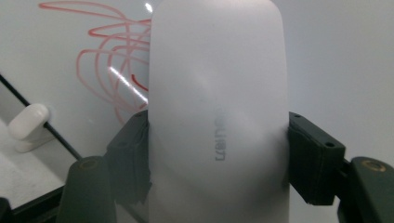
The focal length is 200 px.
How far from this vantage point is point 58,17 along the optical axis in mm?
119

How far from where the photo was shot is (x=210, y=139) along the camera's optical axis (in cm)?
8.1

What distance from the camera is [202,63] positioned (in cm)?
8.4

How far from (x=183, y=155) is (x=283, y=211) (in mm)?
48

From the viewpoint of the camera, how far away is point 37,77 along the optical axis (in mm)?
116

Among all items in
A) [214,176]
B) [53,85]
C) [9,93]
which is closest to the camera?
[214,176]

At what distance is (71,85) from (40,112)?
0.02m

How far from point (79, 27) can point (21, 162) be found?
0.09 meters

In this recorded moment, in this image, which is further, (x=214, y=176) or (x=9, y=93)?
(x=9, y=93)

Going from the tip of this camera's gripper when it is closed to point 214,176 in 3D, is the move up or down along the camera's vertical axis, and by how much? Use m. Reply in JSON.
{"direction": "down", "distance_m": 0.019}

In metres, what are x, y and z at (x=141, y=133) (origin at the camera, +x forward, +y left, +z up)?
(0.077, 0.021, -0.008)

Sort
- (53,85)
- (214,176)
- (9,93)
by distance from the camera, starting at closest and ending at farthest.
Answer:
(214,176) < (53,85) < (9,93)

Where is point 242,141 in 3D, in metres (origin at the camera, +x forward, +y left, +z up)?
(0.081, -0.018, -0.012)

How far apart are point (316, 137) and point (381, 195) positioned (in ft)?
0.08

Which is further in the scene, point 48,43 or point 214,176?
point 48,43

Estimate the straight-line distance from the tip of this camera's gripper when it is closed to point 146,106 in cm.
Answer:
3.9

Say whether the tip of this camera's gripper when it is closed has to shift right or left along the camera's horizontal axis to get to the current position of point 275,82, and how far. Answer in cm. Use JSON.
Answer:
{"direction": "right", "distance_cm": 2.4}

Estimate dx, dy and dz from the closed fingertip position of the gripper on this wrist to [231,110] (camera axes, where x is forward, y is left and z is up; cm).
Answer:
(-3.0, -0.5, 0.7)

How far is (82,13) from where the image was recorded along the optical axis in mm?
119

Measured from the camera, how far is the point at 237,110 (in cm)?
8.2

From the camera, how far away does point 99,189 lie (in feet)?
0.17

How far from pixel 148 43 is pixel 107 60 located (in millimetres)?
26

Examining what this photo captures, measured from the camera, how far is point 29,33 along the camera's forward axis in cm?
11.8

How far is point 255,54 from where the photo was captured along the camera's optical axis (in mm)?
85

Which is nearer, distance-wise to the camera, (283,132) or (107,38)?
(283,132)

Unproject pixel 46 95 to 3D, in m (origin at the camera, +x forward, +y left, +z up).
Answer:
(0.116, 0.086, 0.009)
